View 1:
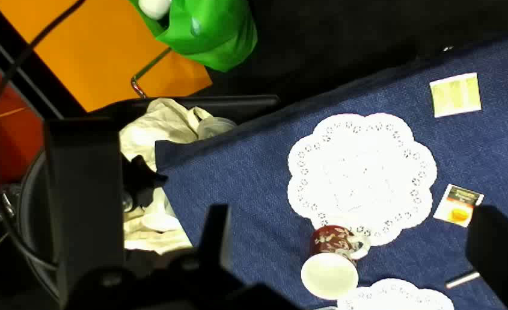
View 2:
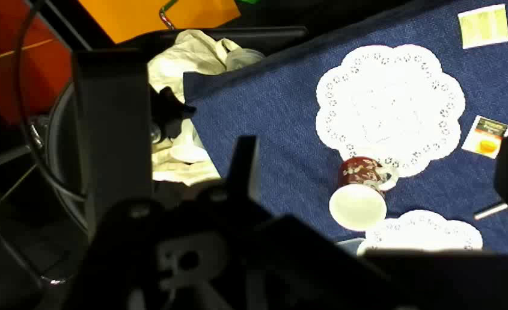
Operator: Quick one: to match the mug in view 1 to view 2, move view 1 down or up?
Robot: Up.
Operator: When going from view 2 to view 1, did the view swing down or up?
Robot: Up.
